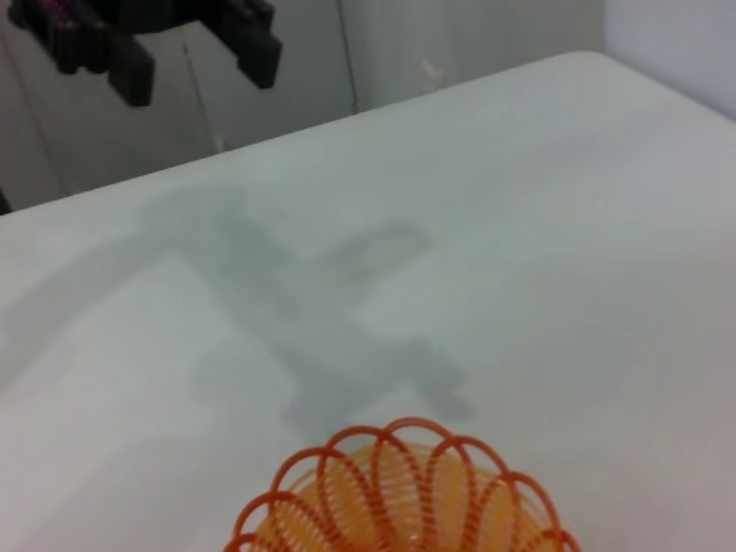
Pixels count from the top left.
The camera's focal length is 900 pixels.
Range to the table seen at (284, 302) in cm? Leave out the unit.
59.8
